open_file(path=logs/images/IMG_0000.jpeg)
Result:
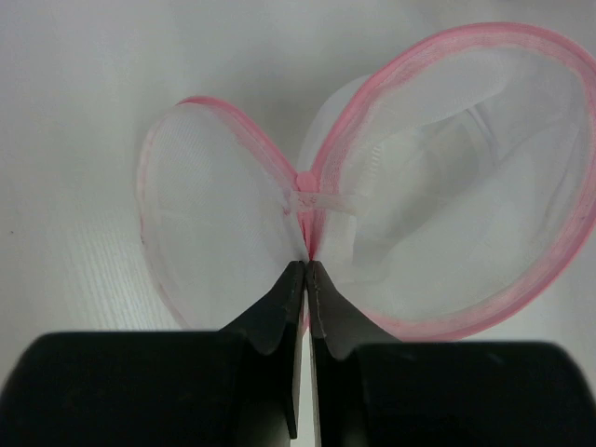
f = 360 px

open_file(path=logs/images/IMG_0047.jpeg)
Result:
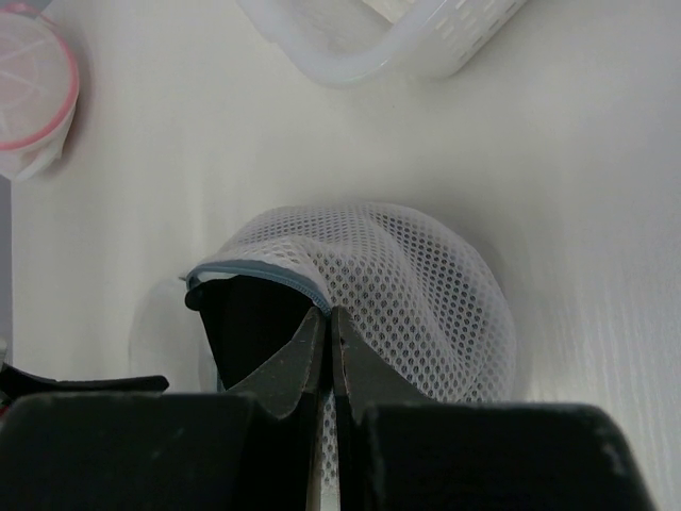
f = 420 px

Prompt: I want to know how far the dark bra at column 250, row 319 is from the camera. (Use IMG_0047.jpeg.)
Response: About 9.0 inches

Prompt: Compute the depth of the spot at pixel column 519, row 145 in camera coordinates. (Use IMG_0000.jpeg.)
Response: About 10.5 inches

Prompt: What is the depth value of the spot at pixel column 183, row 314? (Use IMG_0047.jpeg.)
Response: About 14.6 inches

